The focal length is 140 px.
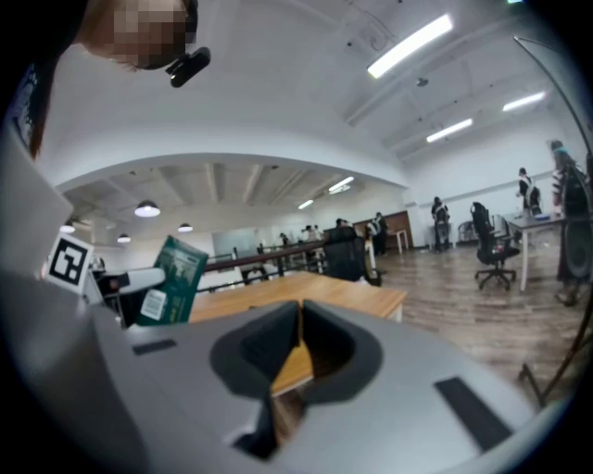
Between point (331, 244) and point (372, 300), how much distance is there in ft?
3.608

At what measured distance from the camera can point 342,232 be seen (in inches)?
64.09

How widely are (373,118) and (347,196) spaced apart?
365.2 cm

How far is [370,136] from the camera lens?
3.099m

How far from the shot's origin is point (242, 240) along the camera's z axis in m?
6.056

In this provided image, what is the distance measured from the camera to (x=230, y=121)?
4.521ft

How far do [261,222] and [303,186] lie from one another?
249.4cm

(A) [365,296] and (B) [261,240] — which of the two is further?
(B) [261,240]

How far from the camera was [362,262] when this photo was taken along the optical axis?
1.509 meters

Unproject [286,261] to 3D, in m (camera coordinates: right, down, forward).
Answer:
(-0.474, 0.989, 4.923)

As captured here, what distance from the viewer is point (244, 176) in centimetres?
491.7

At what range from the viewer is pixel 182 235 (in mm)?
5066

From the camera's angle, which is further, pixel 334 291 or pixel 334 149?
pixel 334 149

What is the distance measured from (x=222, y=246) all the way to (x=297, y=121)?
552.0cm

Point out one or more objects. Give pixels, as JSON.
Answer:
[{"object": "packet", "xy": [171, 282]}]

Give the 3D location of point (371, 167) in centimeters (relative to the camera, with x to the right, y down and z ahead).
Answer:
(159.4, -150.6, 275.0)

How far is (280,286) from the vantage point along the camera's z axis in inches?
41.00

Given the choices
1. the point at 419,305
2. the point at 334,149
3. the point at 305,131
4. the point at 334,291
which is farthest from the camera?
the point at 334,149
